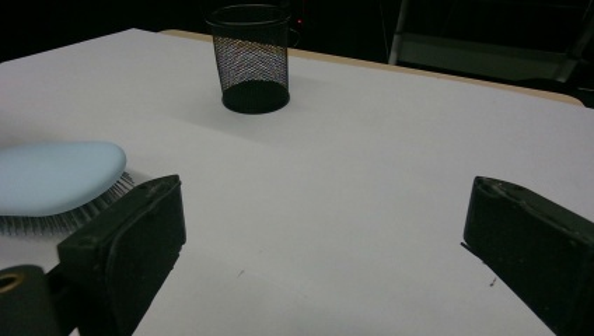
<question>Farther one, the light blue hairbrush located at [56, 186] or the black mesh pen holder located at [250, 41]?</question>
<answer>black mesh pen holder</answer>
